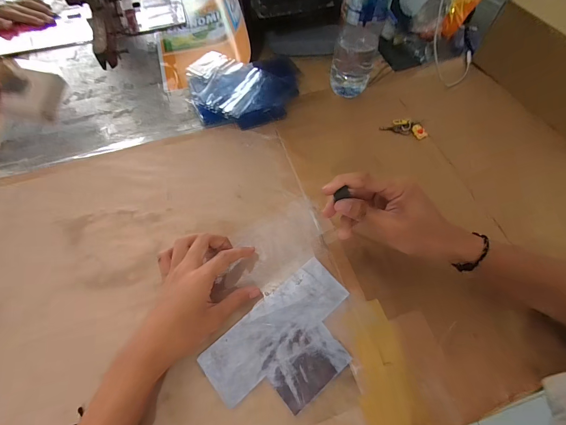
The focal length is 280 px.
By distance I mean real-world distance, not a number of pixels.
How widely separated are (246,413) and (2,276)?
0.324 metres

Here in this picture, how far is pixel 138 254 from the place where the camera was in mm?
350

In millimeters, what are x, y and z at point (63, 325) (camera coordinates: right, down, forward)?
(-249, 128, 319)

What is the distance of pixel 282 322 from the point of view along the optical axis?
311 mm

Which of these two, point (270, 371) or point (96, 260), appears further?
point (96, 260)

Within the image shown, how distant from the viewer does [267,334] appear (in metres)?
0.306

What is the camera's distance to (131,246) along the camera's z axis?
1.163 ft

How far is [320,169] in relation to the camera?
0.423 meters

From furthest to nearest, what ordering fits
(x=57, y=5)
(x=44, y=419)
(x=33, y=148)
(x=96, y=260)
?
1. (x=57, y=5)
2. (x=33, y=148)
3. (x=96, y=260)
4. (x=44, y=419)

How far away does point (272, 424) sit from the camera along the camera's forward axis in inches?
10.68

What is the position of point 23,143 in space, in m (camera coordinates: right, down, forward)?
(-0.417, -0.111, 0.450)

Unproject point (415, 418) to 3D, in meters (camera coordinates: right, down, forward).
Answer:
(0.132, 0.204, 0.278)

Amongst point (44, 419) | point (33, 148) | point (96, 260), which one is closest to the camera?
point (44, 419)

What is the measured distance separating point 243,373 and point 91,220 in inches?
11.01

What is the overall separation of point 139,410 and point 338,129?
17.13 inches

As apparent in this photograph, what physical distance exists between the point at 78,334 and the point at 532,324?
505 millimetres

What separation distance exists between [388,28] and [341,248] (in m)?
0.463

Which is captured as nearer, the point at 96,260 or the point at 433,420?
the point at 433,420

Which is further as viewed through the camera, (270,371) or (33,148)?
(33,148)

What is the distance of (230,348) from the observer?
298mm

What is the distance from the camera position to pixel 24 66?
0.446 meters

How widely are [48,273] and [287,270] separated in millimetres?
290

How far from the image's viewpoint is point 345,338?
0.303 metres
